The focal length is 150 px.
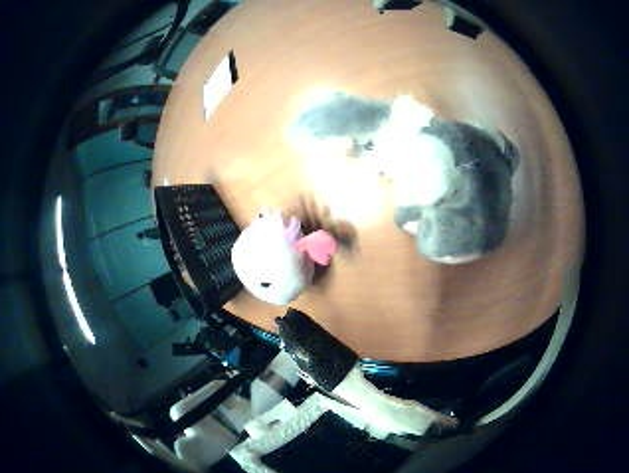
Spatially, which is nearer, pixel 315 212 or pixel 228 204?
pixel 315 212

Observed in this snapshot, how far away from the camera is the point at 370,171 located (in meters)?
0.15

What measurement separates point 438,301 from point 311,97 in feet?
1.02

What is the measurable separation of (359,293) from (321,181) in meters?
0.17

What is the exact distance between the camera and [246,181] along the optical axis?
0.24 metres

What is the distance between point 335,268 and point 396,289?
9.0cm

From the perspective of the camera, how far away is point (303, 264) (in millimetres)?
166

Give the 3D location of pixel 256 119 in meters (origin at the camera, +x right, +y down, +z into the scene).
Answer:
(-0.095, -0.191, 0.192)

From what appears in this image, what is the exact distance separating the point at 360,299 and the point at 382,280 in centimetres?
5.0

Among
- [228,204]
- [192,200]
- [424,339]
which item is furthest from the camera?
[228,204]

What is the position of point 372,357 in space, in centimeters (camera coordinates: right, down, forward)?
(11.8, 24.4, 23.7)

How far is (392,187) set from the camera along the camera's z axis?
14.3 centimetres

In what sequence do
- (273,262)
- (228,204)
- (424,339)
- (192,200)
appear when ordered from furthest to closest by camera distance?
(228,204), (192,200), (424,339), (273,262)

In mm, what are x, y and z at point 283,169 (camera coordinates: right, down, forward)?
(-44, -96, 199)

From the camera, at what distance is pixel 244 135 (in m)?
0.21

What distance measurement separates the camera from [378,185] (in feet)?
0.49

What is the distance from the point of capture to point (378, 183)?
14.9 cm

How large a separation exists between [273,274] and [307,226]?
0.281 ft

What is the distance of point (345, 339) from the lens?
0.836ft

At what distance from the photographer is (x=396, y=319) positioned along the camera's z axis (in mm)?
189

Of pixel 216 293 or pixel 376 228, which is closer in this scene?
pixel 376 228

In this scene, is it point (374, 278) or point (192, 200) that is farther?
point (192, 200)

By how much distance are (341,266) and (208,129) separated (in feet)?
1.40
